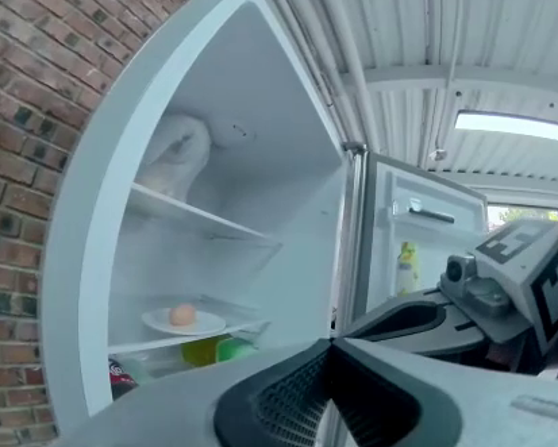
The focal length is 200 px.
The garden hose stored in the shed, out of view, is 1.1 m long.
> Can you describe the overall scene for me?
A robot gripper is in front of an open, mostly empty refrigerator with its door swung out to the right. A few items sit on the shelves and in the door. The surroundings include a wall on one side and a ribbed metal ceiling with a bright light.
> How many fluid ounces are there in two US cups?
There are 16 US fluid ounces in two US cups.
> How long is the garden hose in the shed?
1.1 m
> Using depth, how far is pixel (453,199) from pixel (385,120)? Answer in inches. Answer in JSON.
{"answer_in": 77.2}
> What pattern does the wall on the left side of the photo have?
It has a pattern of reddish-brown bricks separated by lighter mortar lines.
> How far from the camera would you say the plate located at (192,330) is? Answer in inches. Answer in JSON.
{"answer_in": 12.9}
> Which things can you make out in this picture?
I can see an open fridge with shelves, an egg-like object on a plate, a white plastic bag, a yellowish bottle in the door, green and yellow items lower down, a brick wall, a ceiling light and a gripper.
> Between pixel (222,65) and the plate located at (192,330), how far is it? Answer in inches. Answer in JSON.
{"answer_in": 16.8}
